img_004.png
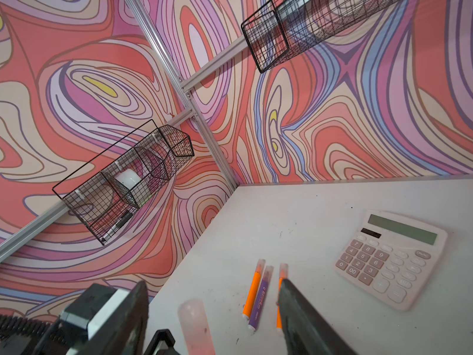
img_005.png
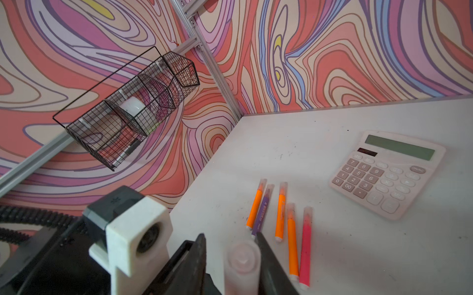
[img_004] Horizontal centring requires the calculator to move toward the left.
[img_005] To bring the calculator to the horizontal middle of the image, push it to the left.
